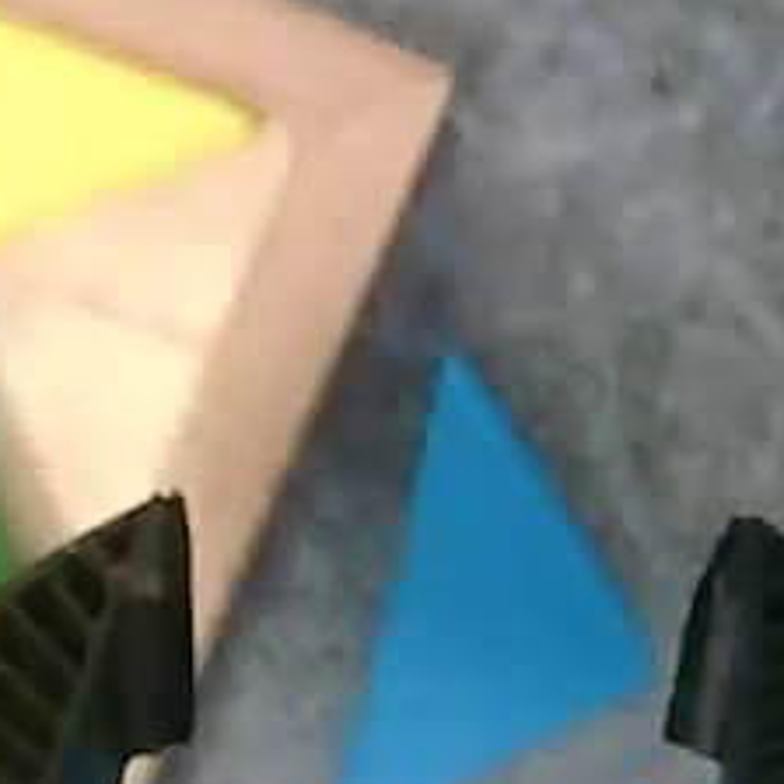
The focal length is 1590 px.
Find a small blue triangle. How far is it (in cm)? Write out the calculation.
Position in the image: (481, 621)
Edge pixels: (386, 590), (657, 659)
Apparent span = sqrt((657 - 386)**2 + (659 - 590)**2) = 280 px
Real span ~ 2.6 cm
Distance from the camera = focal length * real span / apparent span = 1590 * 2.6 / 280 = 14.8 cm
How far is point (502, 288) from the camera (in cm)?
14.3
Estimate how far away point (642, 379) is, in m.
0.145
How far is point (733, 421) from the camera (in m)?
0.147
